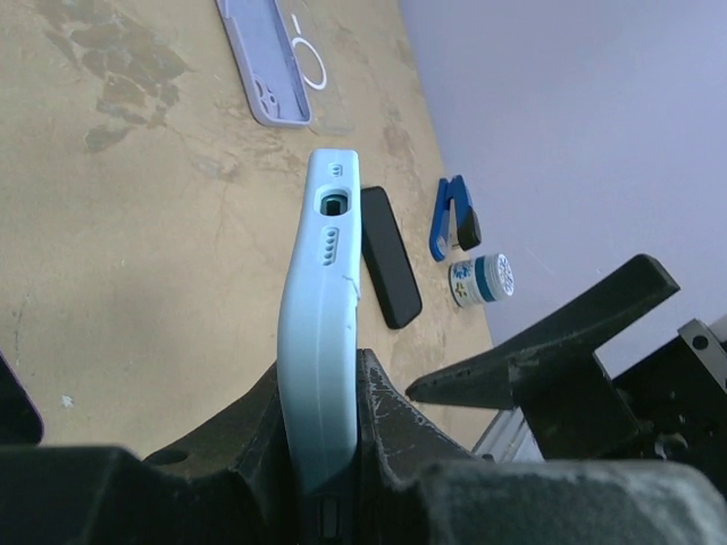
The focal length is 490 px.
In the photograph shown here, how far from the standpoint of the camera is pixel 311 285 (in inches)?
3.06

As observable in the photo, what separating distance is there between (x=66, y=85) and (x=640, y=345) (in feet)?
2.368

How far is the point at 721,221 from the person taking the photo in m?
0.619

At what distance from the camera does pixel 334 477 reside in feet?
0.271

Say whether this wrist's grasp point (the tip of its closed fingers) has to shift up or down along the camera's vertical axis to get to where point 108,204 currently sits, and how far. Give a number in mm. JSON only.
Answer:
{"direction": "up", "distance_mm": 65}

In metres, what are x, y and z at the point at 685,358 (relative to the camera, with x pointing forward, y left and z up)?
(0.209, -0.138, -0.037)

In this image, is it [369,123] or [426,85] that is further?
[426,85]

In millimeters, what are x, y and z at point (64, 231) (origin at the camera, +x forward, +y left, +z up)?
(252, 157, 22)

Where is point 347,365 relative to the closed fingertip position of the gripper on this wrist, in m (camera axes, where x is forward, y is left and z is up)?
(-0.073, -0.008, 0.012)

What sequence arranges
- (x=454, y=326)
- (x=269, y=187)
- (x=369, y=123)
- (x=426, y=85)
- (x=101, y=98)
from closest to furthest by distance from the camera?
1. (x=101, y=98)
2. (x=269, y=187)
3. (x=369, y=123)
4. (x=454, y=326)
5. (x=426, y=85)

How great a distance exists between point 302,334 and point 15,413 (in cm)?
20.3

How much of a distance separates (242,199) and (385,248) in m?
0.191

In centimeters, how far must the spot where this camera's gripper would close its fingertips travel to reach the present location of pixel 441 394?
8.9

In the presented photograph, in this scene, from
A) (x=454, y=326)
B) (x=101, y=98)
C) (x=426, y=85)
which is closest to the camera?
(x=101, y=98)

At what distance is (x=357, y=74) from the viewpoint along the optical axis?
585 millimetres

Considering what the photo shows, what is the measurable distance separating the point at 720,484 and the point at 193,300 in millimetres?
281

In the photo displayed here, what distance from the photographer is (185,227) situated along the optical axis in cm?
32.1

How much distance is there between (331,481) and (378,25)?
2.302ft

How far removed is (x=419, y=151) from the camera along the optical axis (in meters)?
0.698

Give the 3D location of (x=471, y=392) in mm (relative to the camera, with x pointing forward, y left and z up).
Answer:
(224, -50, -55)

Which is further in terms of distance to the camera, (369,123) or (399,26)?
(399,26)

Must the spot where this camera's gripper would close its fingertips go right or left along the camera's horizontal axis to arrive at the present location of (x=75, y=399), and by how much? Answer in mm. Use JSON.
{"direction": "left", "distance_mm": 134}

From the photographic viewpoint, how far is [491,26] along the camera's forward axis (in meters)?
0.729

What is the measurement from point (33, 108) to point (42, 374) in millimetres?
139

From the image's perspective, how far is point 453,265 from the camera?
26.89 inches

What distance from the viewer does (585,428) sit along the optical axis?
22.3 cm

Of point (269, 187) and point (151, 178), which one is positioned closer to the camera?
point (151, 178)
